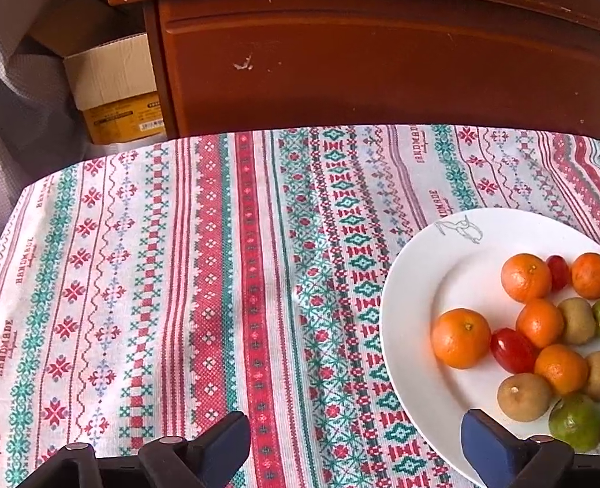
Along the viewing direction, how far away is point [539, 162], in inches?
13.6 inches
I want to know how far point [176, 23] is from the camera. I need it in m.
0.285 metres
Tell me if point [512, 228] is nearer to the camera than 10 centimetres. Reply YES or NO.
NO
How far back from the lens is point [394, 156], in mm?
338 millimetres
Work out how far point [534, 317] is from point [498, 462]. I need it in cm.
14.1 centimetres
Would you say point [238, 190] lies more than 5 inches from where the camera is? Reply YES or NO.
YES
